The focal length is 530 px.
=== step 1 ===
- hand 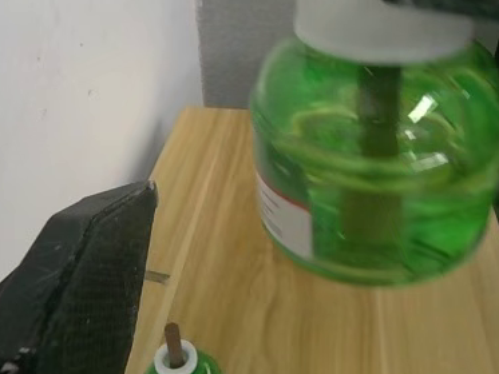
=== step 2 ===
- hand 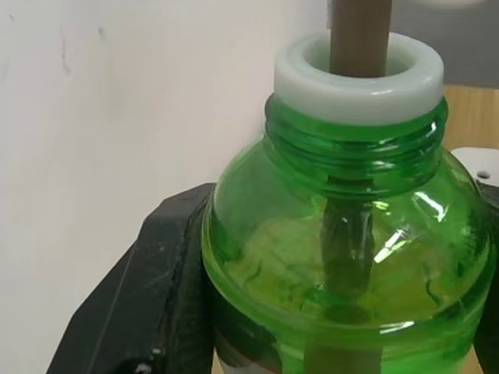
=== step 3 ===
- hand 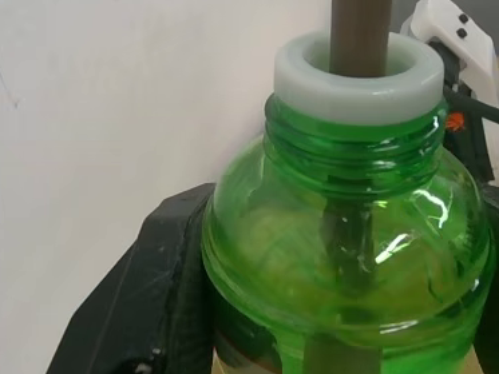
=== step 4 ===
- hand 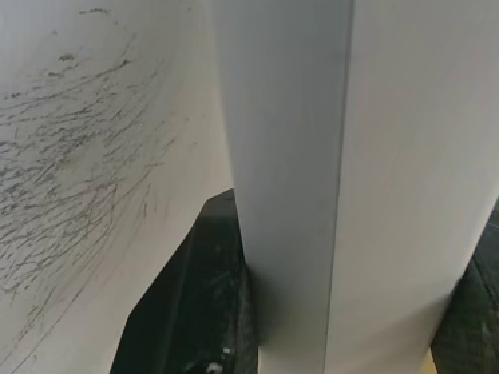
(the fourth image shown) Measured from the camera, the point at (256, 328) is 3.0 inches away.
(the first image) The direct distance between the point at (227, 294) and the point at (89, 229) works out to 11.9 inches.
